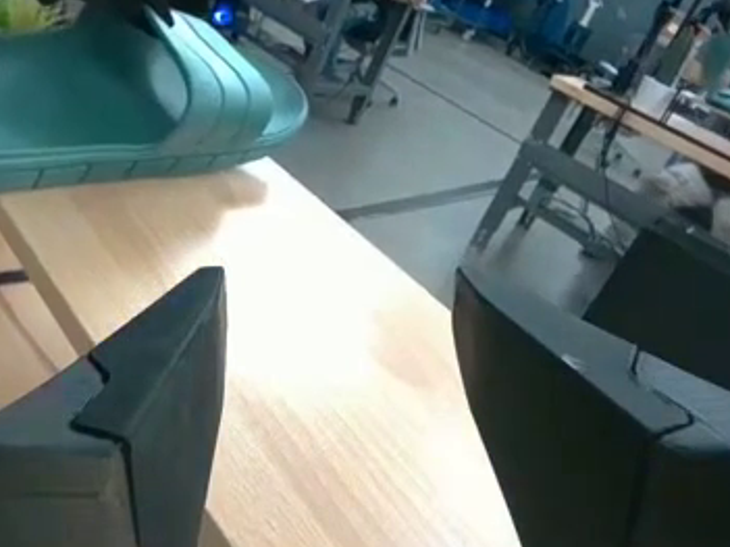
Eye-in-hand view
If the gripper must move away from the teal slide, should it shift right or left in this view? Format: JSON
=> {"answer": "right"}
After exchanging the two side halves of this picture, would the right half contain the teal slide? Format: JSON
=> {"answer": "yes"}
